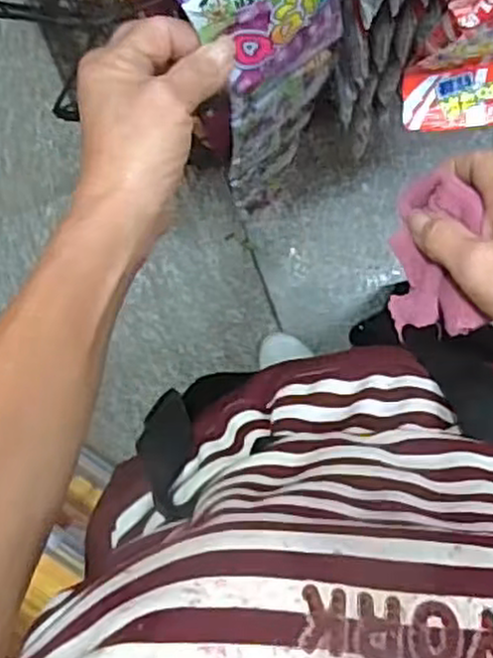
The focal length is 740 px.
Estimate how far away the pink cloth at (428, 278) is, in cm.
41.8
